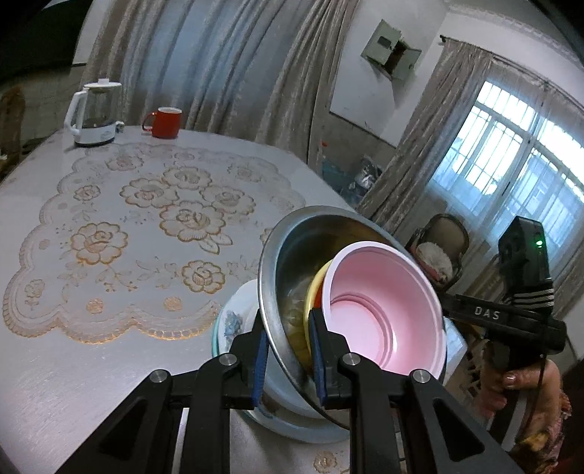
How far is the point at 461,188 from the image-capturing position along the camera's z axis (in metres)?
1.896

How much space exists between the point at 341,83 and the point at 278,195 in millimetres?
2139

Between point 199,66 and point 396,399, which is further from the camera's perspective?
point 199,66

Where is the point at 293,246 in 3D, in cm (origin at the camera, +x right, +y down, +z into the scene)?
(0.1, 0.6, 16.0)

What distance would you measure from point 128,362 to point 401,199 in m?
2.591

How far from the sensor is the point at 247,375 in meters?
0.069

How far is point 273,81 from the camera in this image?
158.6cm

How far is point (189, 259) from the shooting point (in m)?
0.283

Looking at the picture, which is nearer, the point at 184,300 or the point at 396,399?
the point at 396,399

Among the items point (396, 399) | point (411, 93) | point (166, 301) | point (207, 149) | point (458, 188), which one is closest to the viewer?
point (396, 399)

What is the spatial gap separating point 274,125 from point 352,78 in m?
1.107

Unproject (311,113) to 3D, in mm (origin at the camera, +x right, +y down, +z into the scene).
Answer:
(159, -1023, 1700)

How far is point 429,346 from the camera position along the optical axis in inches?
5.47

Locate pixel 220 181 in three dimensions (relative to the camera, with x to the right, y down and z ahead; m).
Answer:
(-0.158, -0.126, 0.491)

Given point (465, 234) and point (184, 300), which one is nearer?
point (184, 300)

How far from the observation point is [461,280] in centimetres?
170.7

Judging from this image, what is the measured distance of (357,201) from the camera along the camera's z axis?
2.661m

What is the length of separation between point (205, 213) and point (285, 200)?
217 millimetres

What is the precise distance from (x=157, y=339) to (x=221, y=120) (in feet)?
6.185

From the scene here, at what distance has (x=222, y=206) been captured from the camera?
414mm

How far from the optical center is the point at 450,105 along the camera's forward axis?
1685 millimetres

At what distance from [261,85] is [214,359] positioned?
1993 mm

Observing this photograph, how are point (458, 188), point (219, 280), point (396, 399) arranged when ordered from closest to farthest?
point (396, 399)
point (219, 280)
point (458, 188)
